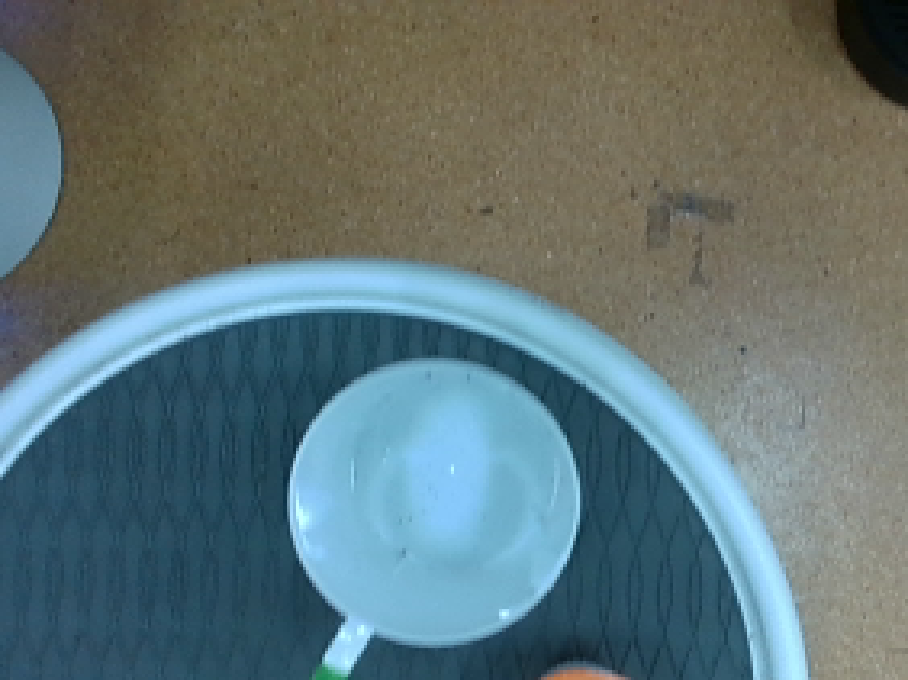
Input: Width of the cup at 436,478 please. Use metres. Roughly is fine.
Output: about 0.07 metres
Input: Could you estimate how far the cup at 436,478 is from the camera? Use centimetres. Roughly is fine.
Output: about 32 centimetres
